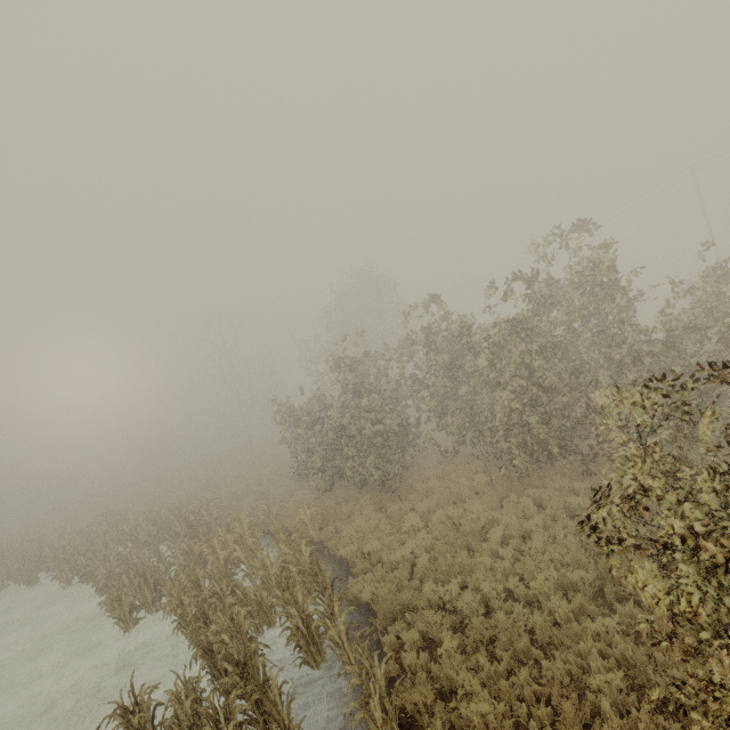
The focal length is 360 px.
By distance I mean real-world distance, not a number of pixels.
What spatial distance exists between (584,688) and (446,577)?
3.41 m

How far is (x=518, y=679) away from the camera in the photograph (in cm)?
604

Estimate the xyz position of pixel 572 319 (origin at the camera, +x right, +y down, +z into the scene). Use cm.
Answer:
(674, -147, 1188)

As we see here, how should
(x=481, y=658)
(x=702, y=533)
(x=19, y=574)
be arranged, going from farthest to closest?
(x=19, y=574) → (x=481, y=658) → (x=702, y=533)

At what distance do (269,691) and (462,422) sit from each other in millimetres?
10343

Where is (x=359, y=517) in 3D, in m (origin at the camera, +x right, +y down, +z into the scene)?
(-0.19, 5.65, 13.55)

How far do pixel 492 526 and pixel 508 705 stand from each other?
5710 mm

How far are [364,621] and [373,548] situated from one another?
92.7 inches

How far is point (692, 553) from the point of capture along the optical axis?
3.22 metres

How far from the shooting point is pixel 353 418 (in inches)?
609

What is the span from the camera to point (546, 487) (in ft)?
37.2

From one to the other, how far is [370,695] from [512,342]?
9.16 meters

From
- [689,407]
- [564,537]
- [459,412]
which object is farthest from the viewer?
[459,412]

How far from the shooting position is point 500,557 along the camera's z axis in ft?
29.9

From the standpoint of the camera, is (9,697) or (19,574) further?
(19,574)

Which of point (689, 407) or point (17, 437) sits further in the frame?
point (17, 437)

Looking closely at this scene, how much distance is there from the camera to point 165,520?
66.4 feet

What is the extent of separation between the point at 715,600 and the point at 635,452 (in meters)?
1.74

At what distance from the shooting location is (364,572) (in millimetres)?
10484

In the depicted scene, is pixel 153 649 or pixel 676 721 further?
pixel 153 649

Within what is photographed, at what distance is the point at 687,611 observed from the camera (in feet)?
11.1
